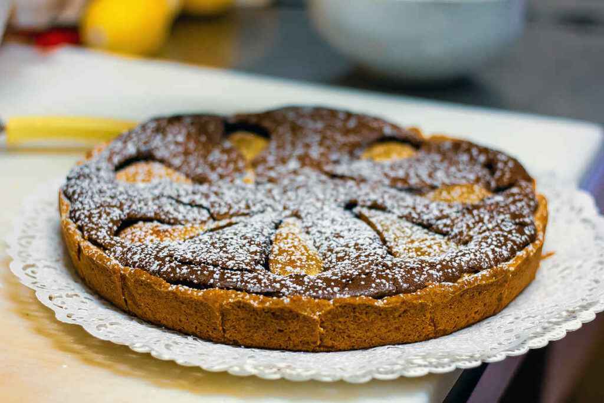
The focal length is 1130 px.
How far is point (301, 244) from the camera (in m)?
0.599
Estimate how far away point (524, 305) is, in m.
0.587
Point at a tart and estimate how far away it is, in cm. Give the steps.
Pixel: (302, 230)
Edges: (63, 219), (541, 237)
Size in the image = √((541 − 63)² + (237 − 219)²) = 478 px
Actual size ≈ 26.1 cm
Distance = focal length × actual size ÷ size in the image = 1130 × 26.1 ÷ 478 = 61.7 cm
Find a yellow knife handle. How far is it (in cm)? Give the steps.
Pixel: (63, 129)
Edges: (5, 130), (136, 123)
Size in the image = √((136 − 5)² + (130 − 123)²) = 131 px
Actual size ≈ 9.1 cm
Distance = focal length × actual size ÷ size in the image = 1130 × 9.1 ÷ 131 = 78.5 cm
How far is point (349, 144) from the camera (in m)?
0.721
